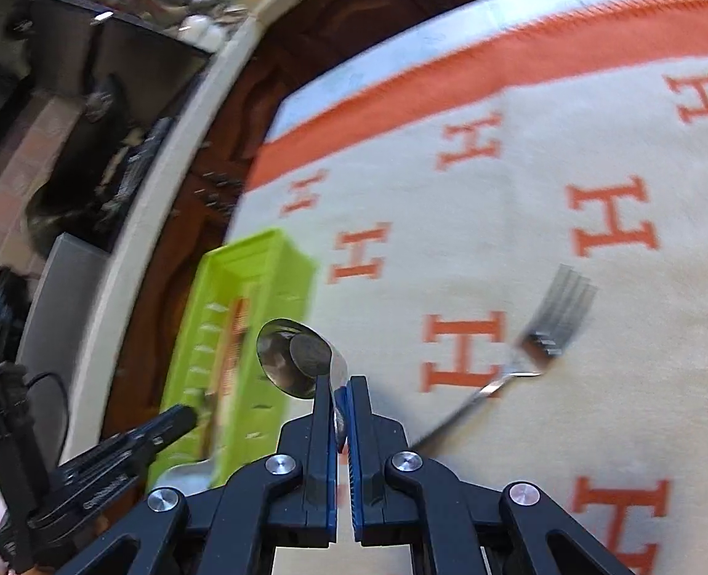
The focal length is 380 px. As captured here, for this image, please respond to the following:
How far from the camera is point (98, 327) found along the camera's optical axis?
396mm

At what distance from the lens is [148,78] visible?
0.692 m

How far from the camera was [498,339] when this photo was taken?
0.183 meters

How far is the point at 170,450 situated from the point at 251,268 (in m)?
0.183

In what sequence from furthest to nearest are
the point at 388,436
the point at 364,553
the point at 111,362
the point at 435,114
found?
the point at 111,362
the point at 435,114
the point at 364,553
the point at 388,436

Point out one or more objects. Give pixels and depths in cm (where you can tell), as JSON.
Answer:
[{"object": "round metal spoon", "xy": [295, 359]}, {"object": "tray", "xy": [246, 268], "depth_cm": 34.2}, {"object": "fork", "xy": [535, 348], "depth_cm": 16.8}]

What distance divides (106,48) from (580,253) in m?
0.863

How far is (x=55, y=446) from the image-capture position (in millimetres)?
368

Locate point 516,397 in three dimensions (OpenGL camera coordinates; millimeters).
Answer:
(78, -52, -164)

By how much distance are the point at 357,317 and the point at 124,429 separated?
0.390 metres

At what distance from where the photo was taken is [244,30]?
61.9 cm

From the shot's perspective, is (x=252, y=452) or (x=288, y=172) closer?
(x=252, y=452)

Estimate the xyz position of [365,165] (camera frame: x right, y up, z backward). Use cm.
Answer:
(1.0, 10.4, -31.5)

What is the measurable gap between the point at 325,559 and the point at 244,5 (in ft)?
3.595

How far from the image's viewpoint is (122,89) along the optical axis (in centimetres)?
58.8

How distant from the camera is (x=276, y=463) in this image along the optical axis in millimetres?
75

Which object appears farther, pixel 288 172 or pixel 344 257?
pixel 288 172

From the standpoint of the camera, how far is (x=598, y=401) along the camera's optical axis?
138mm
